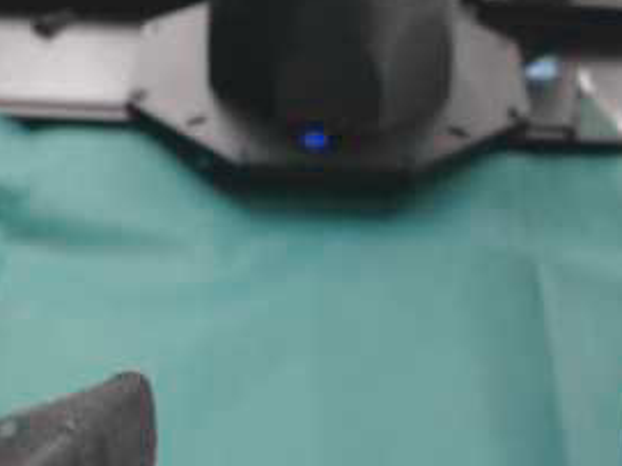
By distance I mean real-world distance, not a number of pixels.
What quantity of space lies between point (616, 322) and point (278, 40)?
0.670 ft

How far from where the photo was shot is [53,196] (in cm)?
66.6

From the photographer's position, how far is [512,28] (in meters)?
0.858

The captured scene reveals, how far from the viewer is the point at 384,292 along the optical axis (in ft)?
2.037

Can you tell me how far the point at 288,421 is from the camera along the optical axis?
21.72 inches

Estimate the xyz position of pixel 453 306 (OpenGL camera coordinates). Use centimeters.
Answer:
(6.0, -3.1, -61.5)

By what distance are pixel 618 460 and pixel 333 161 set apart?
209 mm

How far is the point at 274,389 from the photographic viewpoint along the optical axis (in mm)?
568

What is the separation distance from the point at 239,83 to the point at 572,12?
24.6cm

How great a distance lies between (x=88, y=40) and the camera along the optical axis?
831 mm

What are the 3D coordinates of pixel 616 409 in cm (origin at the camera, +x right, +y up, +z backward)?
(11.8, -6.8, -56.0)

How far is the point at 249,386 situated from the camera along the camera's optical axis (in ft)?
1.865

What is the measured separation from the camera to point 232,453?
21.09 inches

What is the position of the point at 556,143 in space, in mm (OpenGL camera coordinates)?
(121, 44, -724)

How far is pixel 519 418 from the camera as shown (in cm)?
55.5

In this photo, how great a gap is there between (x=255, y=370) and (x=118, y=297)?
74 mm

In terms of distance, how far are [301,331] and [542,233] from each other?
5.26 inches

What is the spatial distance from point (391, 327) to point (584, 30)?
12.92 inches
